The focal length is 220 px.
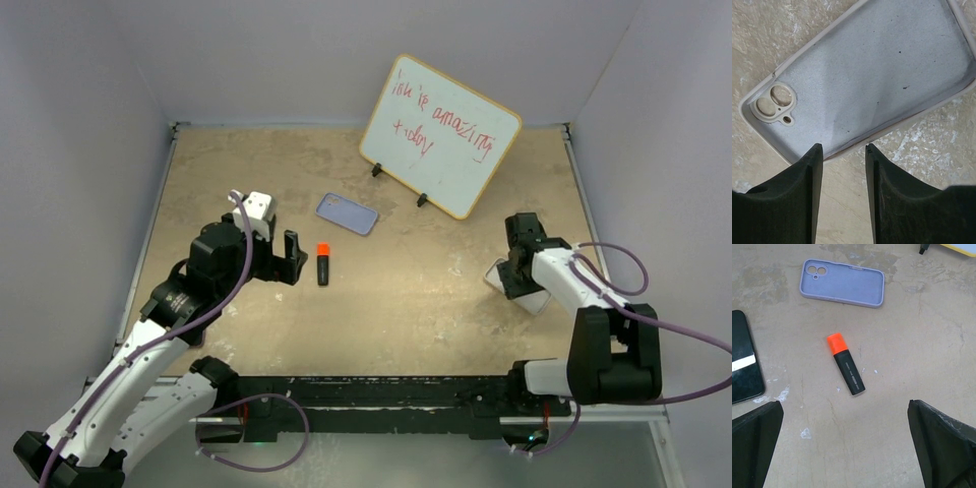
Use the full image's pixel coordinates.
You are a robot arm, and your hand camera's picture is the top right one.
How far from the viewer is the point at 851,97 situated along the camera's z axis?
15.4 centimetres

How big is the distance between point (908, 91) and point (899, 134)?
34mm

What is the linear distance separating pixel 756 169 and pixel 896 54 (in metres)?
0.159

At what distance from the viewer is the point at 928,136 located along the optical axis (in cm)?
16.1

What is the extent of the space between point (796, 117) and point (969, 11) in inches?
5.05

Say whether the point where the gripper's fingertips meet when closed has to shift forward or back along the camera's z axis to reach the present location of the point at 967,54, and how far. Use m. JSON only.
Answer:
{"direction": "back", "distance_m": 0.018}

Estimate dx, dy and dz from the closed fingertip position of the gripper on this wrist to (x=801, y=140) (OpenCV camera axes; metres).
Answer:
(-0.035, -0.003, 0.028)

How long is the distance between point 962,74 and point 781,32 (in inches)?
4.54

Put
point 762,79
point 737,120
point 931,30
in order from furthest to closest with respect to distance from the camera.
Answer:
point 737,120 → point 762,79 → point 931,30

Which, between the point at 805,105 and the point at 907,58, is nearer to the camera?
the point at 907,58

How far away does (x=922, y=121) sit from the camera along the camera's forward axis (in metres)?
0.156

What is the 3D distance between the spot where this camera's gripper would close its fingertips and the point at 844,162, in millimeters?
37

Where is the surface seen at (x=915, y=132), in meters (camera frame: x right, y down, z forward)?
(0.044, 0.008, 0.161)

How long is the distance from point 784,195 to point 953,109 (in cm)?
12.5

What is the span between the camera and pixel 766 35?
140 millimetres

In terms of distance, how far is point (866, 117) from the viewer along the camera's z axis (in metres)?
0.160

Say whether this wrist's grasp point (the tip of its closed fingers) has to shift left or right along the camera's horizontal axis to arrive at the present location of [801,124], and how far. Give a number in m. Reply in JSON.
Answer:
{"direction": "left", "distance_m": 0.034}

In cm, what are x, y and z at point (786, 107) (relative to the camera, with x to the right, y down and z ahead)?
(-5.1, -1.1, 16.4)

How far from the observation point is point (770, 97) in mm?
162

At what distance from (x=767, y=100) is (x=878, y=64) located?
0.281ft

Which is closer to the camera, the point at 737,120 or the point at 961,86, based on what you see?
the point at 961,86

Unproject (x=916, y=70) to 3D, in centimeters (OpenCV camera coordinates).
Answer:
(3.9, -3.2, 13.9)

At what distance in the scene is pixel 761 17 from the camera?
0.135m

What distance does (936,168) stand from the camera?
17.4 cm

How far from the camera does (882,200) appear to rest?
79 mm

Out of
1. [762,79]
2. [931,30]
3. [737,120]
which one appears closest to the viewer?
[931,30]

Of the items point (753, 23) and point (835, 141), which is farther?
point (835, 141)
